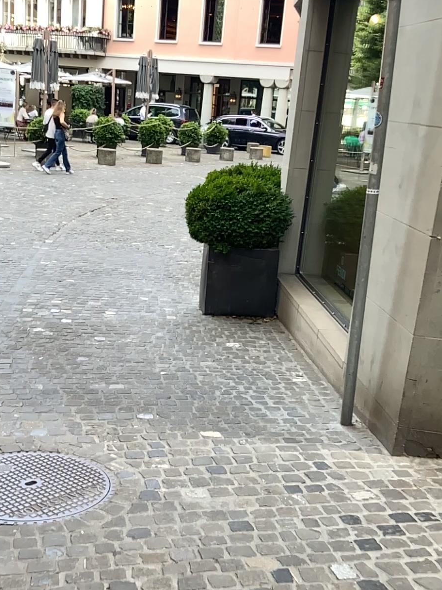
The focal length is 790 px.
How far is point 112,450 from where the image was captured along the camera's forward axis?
3707 millimetres

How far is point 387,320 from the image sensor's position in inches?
155

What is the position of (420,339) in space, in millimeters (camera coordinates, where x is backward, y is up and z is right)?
(-3785, -210, 937)

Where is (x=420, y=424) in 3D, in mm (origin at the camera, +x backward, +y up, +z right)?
(-3879, -629, 969)

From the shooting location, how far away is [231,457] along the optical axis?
369cm

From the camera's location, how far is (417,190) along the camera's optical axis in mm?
3833

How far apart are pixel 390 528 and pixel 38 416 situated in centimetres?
192

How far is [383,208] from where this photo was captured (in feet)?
13.4

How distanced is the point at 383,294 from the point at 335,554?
5.11 feet

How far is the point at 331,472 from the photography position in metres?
3.56

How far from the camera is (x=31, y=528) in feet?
9.54

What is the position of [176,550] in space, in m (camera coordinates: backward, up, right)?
(-2.81, -0.92, -0.16)

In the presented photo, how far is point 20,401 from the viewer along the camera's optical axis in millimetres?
4245

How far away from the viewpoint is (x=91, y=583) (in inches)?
101
